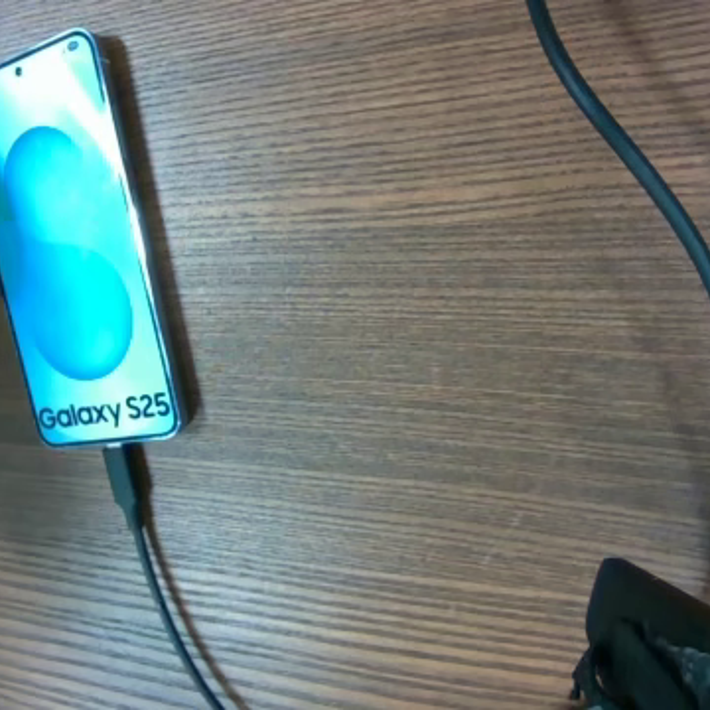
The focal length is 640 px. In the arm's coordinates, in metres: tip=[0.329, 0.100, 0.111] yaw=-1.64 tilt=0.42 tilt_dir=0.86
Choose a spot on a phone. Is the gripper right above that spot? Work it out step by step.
Phone: pixel (40, 125)
Where the gripper would land: (410, 398)
Error right in the image ≈ -0.136 m
Error up in the image ≈ 0.091 m
Image right, in the arm's axes = (cos(yaw), sin(yaw)) = (cos(-1.64), sin(-1.64)) = (-0.069, -0.998)
Image up, in the arm's axes = (-sin(yaw), cos(yaw)) = (0.998, -0.069)
Move = error right * image right + error up * image up = -0.136 * (-0.069, -0.998) + 0.091 * (0.998, -0.069) = (0.100, 0.129) m
Goal = tip + move = (0.329, 0.100) + (0.100, 0.129) = (0.429, 0.229) m
Length of the move = sqrt(0.100^2 + 0.129^2) = 0.163 m
Lined up (within 0.02 m)? 0.163 >= 0.02, so no
